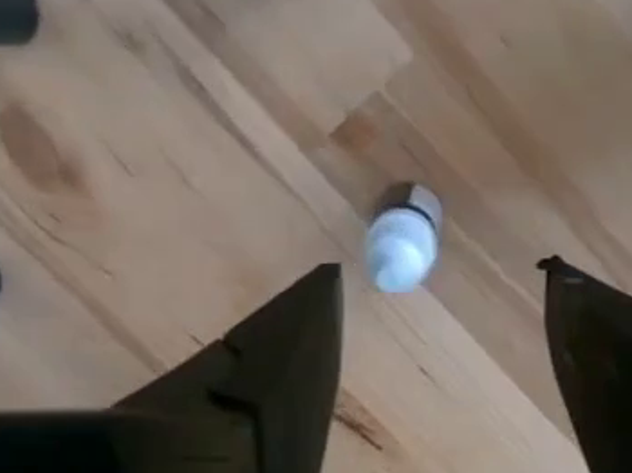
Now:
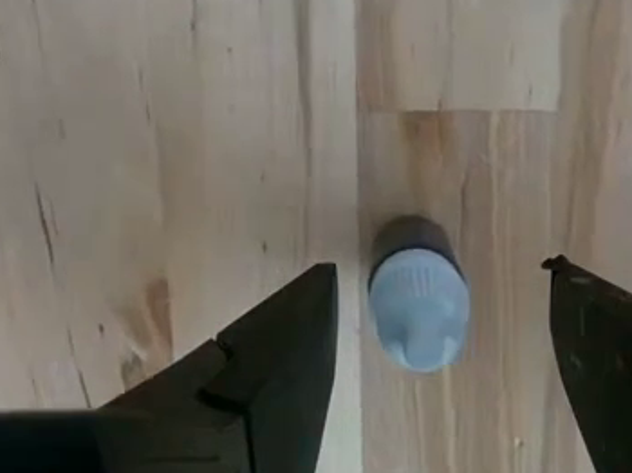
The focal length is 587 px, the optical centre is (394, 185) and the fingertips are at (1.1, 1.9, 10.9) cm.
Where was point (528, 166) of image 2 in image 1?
[426, 100]
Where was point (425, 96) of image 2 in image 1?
[334, 114]
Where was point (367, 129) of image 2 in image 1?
[319, 161]
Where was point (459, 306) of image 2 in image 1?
[418, 231]
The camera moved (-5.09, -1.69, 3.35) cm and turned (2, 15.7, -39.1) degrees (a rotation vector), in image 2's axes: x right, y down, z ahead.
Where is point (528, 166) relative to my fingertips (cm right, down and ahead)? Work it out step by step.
Same point in image 1: (426, 100)
Lens distortion: small
Corrected for the turn = (426, 100) rotated by (-2, -15.7, 39.1) degrees = (316, 105)
Parallax in x = 316 - 528 = -212 px
Pixels from centre = 316 - 394 = -78 px
Depth = (focal length · move right - pixels from centre · move ahead) / parallax = (587 · (-5.09) - (-78) · 3.35) / (-212) = (-2987.83 - (-261.3)) / (-212) = -2726.53 / (-212) = 12.9 cm
Right of the camera = (x - centre x) · depth / focal length = (528 - 394) · 12.9 / 587 = 2.9 cm
Down from the camera = (y - centre y) · depth / focal length = (166 - 185) · 12.9 / 587 = -0.4 cm
From the fingertips = (right, down, depth) - fingertips = (2.9, -0.4, 12.9) - (1.1, 1.9, 10.9) = (1.8, -2.3, 2.0) cm
Would closing now pinch that exact spot? no
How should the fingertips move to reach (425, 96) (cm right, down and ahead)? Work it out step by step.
Same point in image 1: (334, 114)
Lens distortion: small
Corrected for the turn = (334, 114) rotated by (-2, -15.7, 39.1) degrees = (233, 52)
Parallax in x = 233 - 425 = -192 px
Pixels from centre = 233 - 394 = -161 px
Depth = (focal length · move right - pixels from centre · move ahead) / parallax = (587 · (-5.09) - (-161) · 3.35) / (-192) = (-2987.83 - (-539.35)) / (-192) = -2448.48 / (-192) = 12.8 cm
Right of the camera = (x - centre x) · depth / focal length = (425 - 394) · 12.8 / 587 = 0.7 cm
Down from the camera = (y - centre y) · depth / focal length = (96 - 185) · 12.8 / 587 = -1.9 cm
From the fingertips = (right, down, depth) - fingertips = (0.7, -1.9, 12.8) - (1.1, 1.9, 10.9) = (-0.4, -3.8, 1.9) cm
Would closing now pinch that exact spot? no
